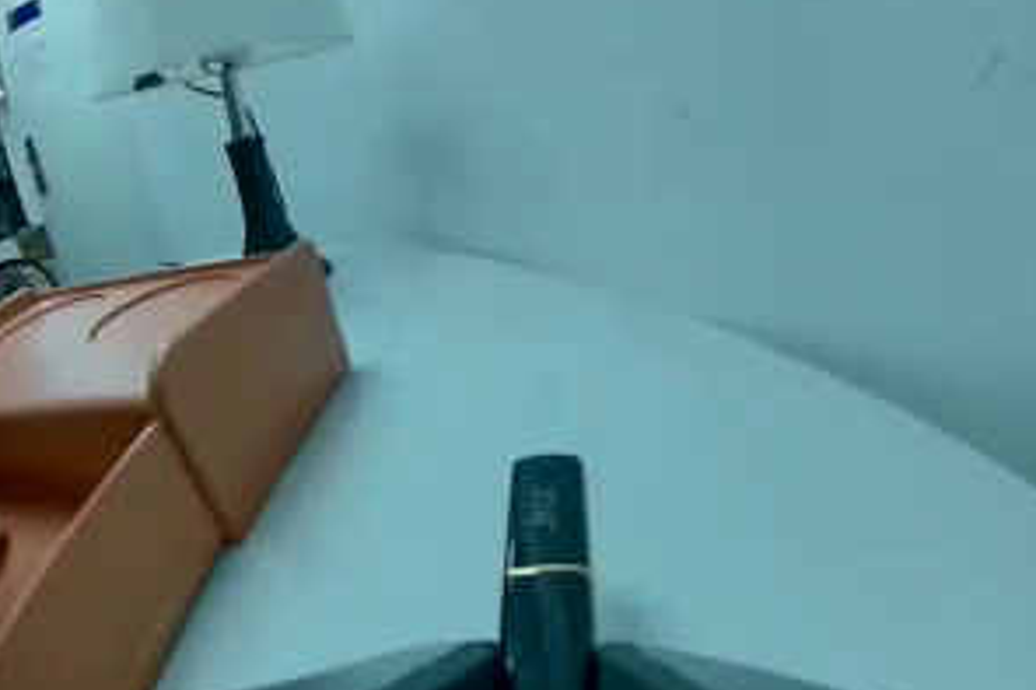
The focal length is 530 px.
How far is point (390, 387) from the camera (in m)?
0.287
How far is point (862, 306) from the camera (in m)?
0.254
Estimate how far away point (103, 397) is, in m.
0.160
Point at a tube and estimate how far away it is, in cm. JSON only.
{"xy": [540, 590], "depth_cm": 11.5}
